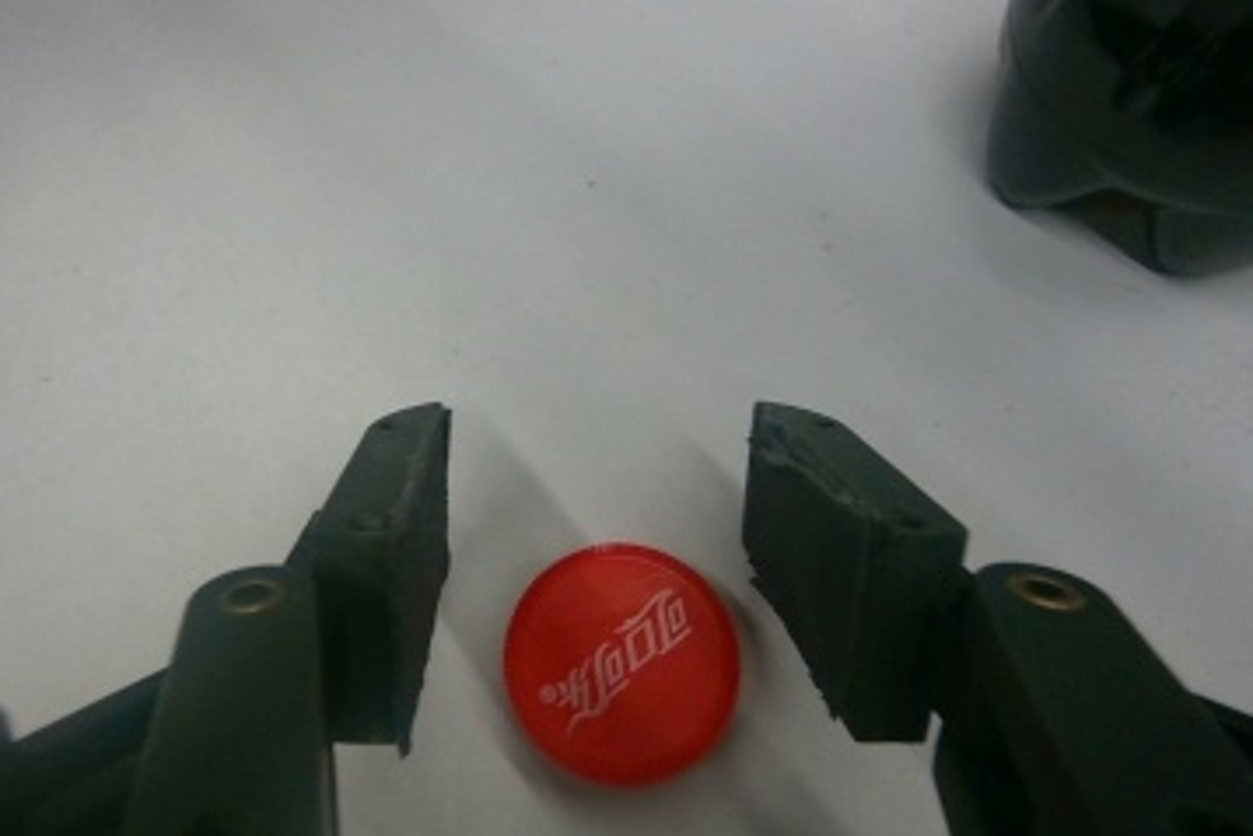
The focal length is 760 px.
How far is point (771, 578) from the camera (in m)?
0.087
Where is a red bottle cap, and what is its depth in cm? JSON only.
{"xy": [624, 662], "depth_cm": 9.7}
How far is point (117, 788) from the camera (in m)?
0.057
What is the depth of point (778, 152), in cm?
13.3
